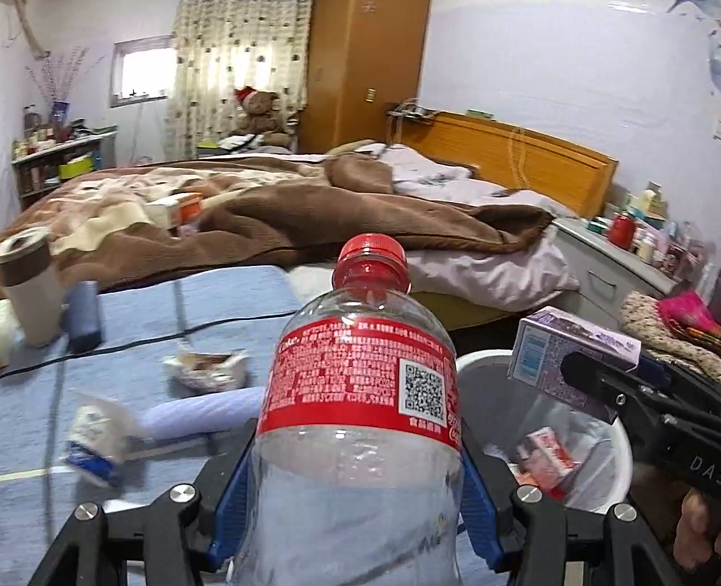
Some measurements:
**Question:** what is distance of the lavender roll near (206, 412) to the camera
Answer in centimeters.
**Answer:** 24.7 cm

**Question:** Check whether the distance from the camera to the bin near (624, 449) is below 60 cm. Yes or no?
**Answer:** yes

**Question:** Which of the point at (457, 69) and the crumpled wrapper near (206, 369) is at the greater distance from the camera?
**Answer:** the point at (457, 69)

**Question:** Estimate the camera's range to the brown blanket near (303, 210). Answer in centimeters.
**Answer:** 75.1 cm

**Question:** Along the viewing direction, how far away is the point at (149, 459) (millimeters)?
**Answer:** 219 mm

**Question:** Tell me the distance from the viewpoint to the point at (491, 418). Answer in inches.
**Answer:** 15.8 in

